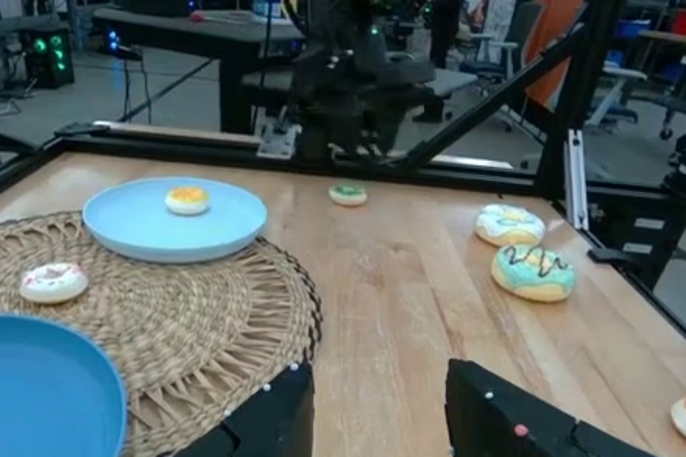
> Determine if the end effector, advanced 4 in along its pointing direction, would still be short of the white pink-sprinkled donut @ 52,283.
[A] Yes
[B] No
[A]
> What direction, left or right, puts the gripper in line with the white pink-sprinkled donut @ 52,283?
[A] left
[B] right
[A]
